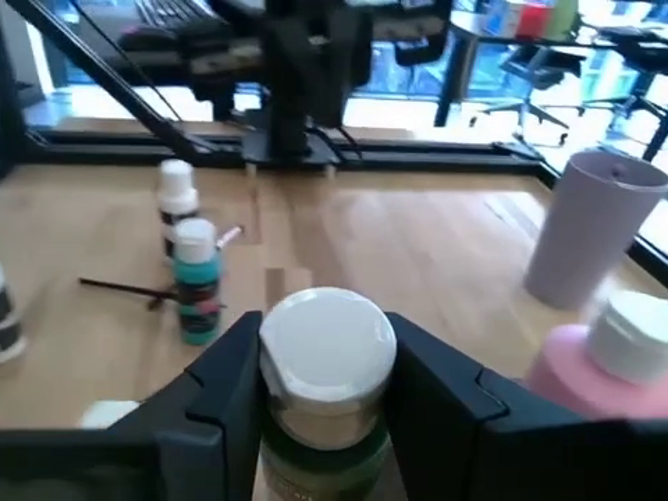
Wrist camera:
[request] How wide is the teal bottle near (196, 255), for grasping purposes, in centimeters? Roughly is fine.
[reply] About 3 centimeters.
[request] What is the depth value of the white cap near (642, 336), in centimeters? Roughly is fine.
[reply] About 15 centimeters.
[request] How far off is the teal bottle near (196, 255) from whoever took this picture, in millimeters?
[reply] About 312 millimeters.
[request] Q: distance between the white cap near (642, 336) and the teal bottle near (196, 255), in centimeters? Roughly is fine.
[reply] About 24 centimeters.
